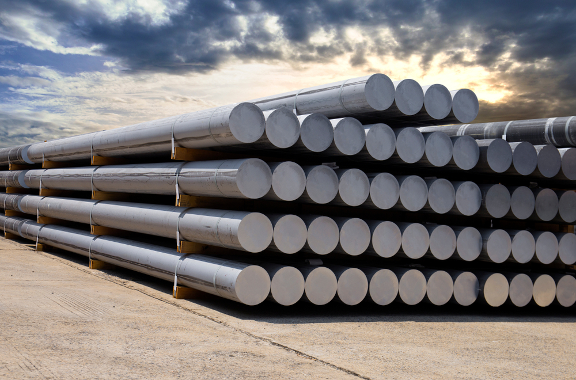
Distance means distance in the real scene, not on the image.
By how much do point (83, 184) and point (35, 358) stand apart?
5621 mm

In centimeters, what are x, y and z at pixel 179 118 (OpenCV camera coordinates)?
(-132, -87, 586)

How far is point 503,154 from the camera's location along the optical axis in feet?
19.9

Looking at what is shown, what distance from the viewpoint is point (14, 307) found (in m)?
4.72

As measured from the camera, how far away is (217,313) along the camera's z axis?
5.13 metres

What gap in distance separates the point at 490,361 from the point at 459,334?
37.8 inches

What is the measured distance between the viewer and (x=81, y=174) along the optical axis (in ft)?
27.9

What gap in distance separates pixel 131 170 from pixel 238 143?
2535 mm

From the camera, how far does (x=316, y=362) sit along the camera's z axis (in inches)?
141

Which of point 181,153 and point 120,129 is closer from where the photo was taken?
point 181,153

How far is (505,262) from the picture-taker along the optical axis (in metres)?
6.98

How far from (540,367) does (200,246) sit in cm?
368

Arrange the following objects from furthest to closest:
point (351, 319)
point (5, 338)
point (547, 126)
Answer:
point (547, 126) > point (351, 319) > point (5, 338)

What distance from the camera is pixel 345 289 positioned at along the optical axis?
5316 mm

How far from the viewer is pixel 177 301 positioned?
18.5 ft

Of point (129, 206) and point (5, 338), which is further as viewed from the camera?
point (129, 206)

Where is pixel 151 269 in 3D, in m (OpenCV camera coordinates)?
(-1.80, 1.05, 6.35)

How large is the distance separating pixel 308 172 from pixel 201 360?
7.47 ft

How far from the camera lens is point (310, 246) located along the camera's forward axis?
5.06m

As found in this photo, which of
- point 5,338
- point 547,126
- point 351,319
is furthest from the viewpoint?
point 547,126

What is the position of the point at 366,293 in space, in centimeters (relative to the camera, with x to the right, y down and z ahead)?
(87, 116, 541)

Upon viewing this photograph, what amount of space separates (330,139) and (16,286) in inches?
167
